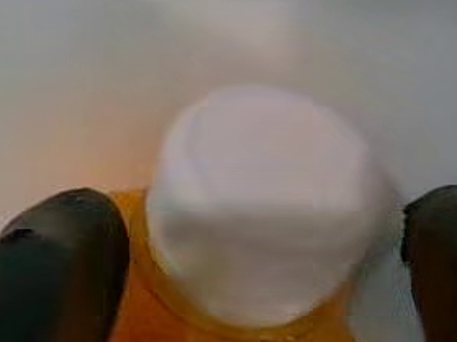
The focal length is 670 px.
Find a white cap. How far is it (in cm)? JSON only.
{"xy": [267, 202], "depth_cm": 9.2}
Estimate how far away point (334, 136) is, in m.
0.092
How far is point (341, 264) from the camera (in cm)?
9.2
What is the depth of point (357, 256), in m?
0.094
